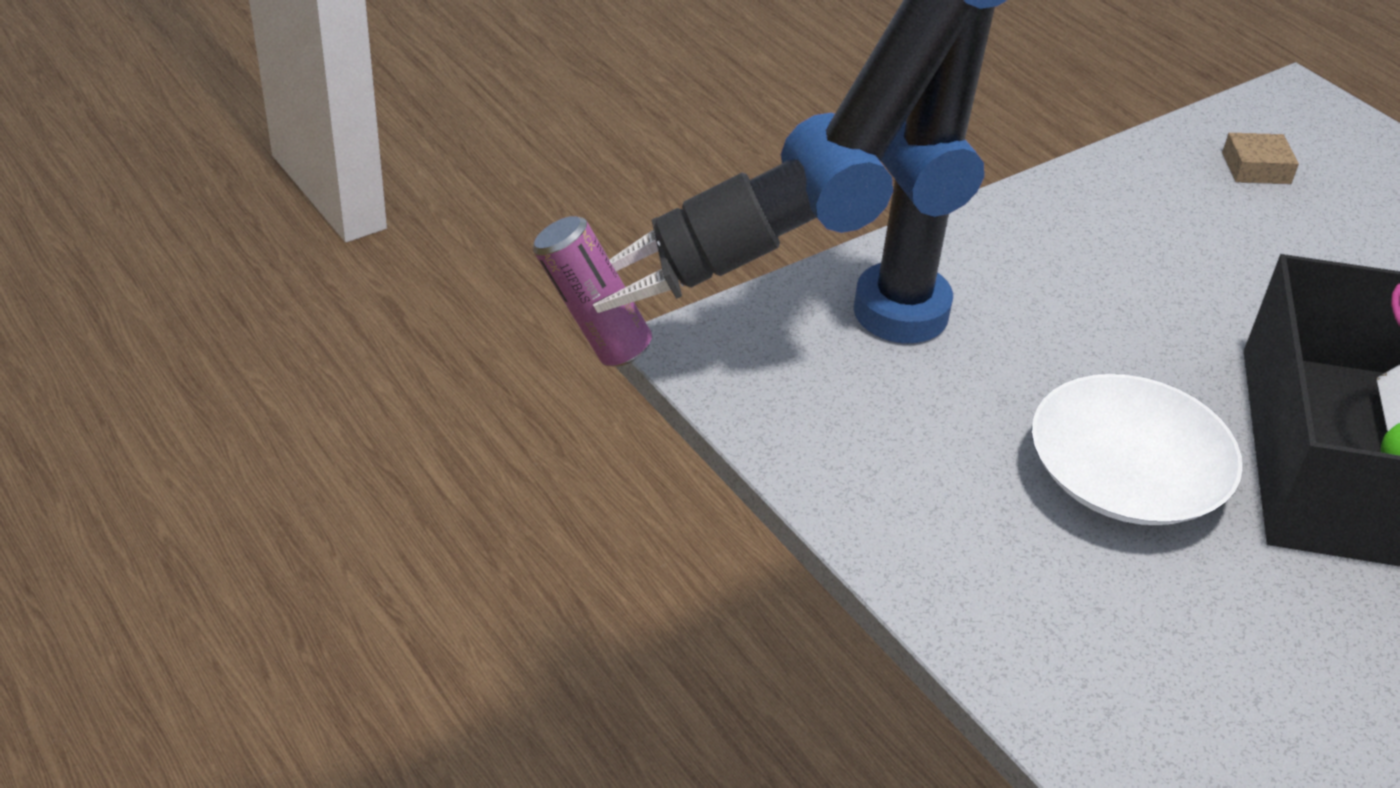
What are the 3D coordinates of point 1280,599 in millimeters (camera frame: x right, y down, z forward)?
(482, 171, 1335)

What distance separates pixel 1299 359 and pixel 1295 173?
0.475m

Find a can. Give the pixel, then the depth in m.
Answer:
[589, 285], 1.384 m

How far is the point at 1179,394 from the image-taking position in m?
1.456

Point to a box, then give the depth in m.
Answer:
(1260, 158), 1.770 m

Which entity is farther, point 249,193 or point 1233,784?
point 249,193

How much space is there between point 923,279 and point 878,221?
1.787m

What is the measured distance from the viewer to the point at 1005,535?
137.1 cm

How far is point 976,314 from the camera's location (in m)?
1.588

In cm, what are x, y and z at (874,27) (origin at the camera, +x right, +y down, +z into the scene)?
(41.9, -88.0, 385.9)

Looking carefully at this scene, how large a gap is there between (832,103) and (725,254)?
2.306 m

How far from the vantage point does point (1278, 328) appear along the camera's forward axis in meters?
1.452

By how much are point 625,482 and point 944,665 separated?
1.470 meters

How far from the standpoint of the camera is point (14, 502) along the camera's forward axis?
2589 millimetres

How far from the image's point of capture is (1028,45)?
12.589 ft

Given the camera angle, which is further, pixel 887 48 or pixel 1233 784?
pixel 887 48

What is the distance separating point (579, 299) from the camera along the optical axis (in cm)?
139.1

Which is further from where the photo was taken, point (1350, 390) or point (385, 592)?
point (385, 592)

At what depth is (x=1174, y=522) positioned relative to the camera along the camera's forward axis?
1346 mm
